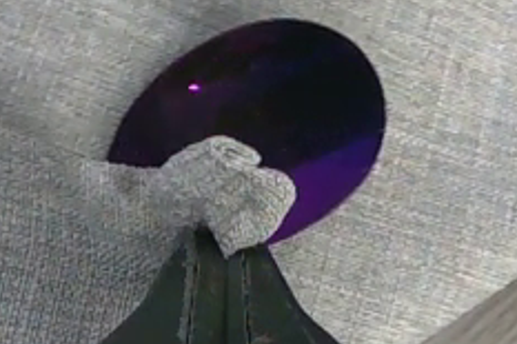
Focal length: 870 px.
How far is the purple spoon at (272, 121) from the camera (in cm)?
16.1
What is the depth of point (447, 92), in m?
0.19
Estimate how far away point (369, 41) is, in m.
0.18
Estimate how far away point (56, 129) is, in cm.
16.0
